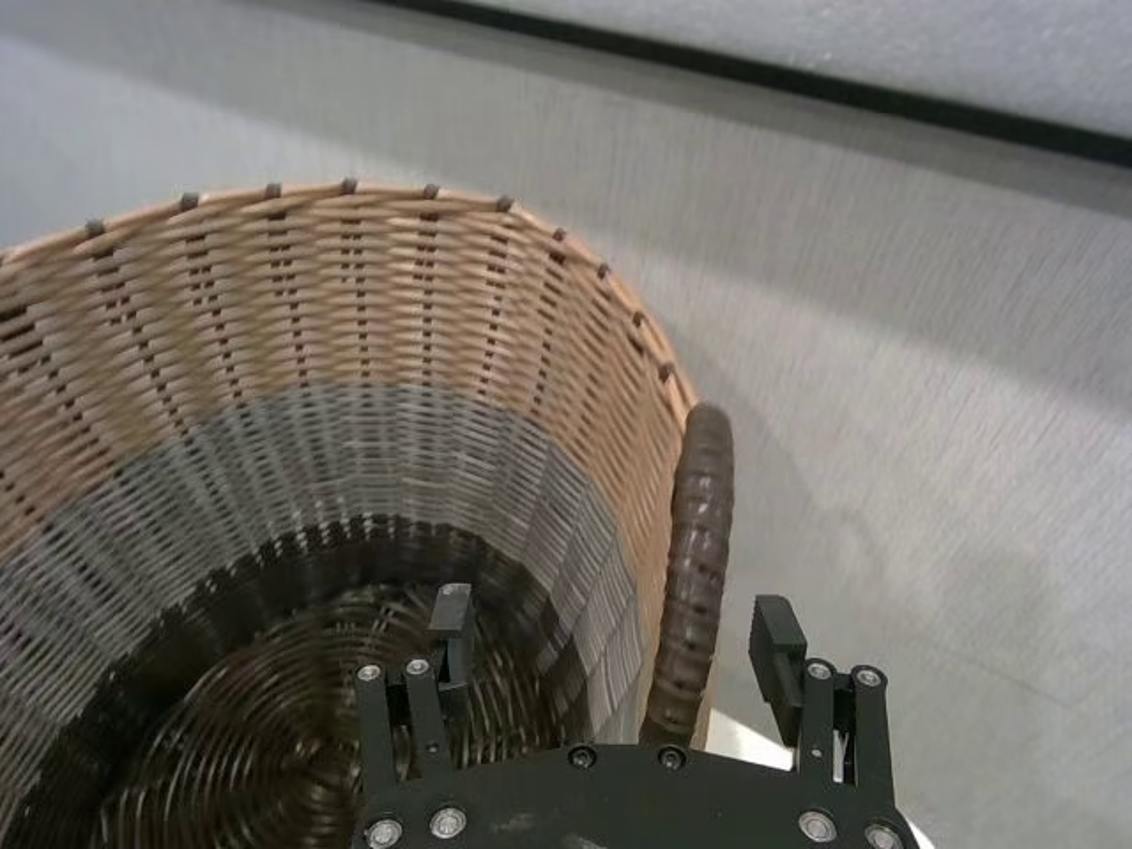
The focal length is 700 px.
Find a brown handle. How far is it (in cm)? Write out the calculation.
Position in the image: (704, 469)
Endpoints: (667, 572), (723, 580)
Size in pixels = √((723 − 667)² + (580 − 572)²) = 57 px
True size ≈ 1.2 cm
Depth = focal length × true size / size in pixels = 700 × 1.2 / 57 = 14.7 cm
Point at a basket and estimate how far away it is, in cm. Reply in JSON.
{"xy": [296, 407], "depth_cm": 42.7}
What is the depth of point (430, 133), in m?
0.501
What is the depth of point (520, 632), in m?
0.507
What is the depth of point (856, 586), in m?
0.523
